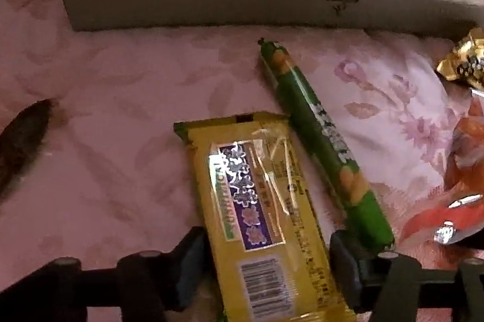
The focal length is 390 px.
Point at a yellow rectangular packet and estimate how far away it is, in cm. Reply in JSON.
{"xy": [280, 289], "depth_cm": 13.5}
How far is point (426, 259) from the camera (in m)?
0.167
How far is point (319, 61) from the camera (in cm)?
23.7
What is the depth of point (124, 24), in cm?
23.6
